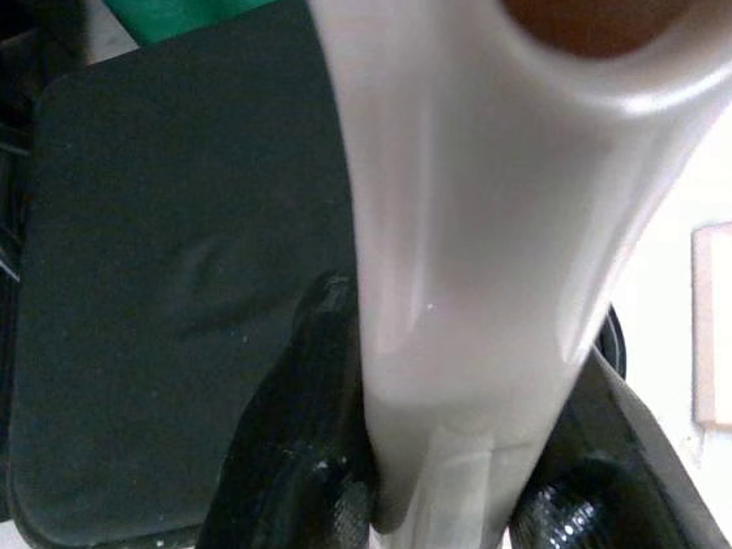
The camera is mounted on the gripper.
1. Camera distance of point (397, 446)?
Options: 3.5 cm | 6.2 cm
6.2 cm
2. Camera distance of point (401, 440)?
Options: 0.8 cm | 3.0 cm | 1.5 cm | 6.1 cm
6.1 cm
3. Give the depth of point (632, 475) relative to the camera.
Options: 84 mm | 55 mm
55 mm
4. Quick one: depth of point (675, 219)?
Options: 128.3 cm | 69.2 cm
69.2 cm
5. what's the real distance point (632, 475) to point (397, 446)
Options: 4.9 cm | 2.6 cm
2.6 cm
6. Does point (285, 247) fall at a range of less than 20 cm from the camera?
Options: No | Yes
No
